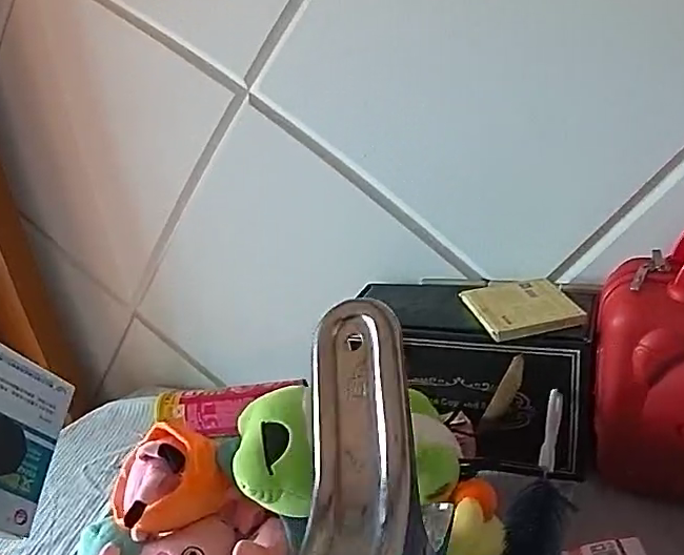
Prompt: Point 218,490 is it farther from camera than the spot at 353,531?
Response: yes

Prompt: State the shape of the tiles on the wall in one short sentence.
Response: The wall tiles are four-sided and look like tilted diamonds.

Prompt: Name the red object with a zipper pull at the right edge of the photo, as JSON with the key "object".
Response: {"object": "bag or case"}

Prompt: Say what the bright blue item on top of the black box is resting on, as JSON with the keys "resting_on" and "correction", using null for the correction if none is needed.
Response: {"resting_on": "the black box", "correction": "The item on top of the black box is pale yellow, not bright blue."}

